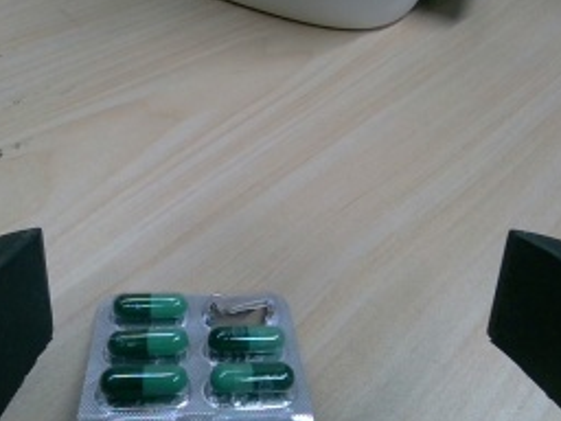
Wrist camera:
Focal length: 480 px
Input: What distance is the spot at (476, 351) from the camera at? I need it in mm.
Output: Approx. 157 millimetres
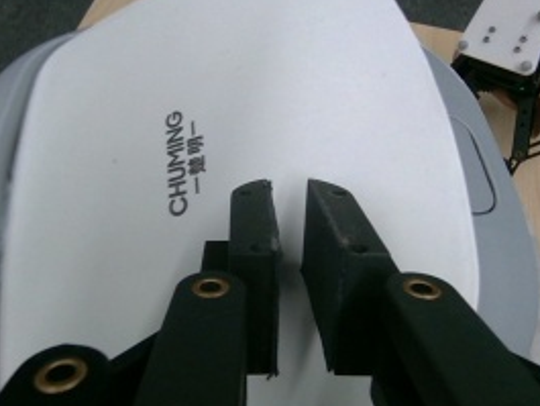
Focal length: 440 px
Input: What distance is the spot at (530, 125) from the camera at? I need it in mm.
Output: Approx. 352 millimetres
